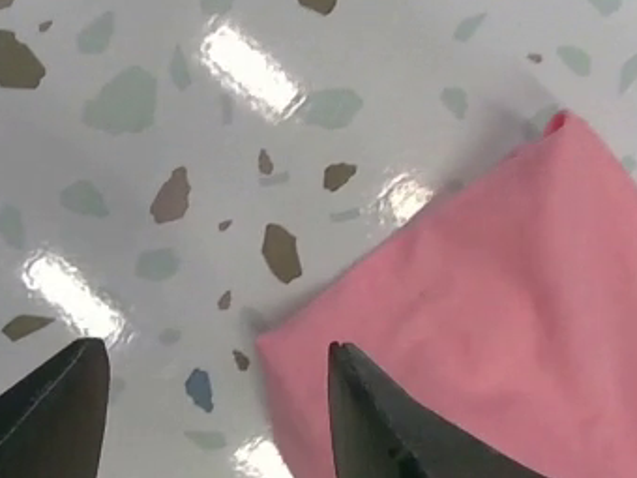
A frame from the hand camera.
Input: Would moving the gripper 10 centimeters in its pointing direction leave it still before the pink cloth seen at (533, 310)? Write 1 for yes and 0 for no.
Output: 0
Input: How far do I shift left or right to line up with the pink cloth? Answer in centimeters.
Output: 10.5 right
